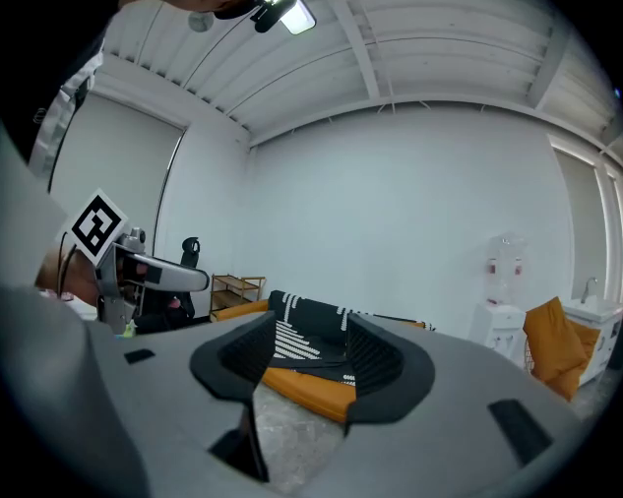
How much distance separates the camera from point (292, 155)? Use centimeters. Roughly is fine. 161cm
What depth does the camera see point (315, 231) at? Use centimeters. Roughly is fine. 140cm
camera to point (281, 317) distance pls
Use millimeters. 1381mm
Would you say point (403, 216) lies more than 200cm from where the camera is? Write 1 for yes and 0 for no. 0
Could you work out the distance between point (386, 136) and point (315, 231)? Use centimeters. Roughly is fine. 116cm
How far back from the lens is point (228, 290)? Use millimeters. 1806mm
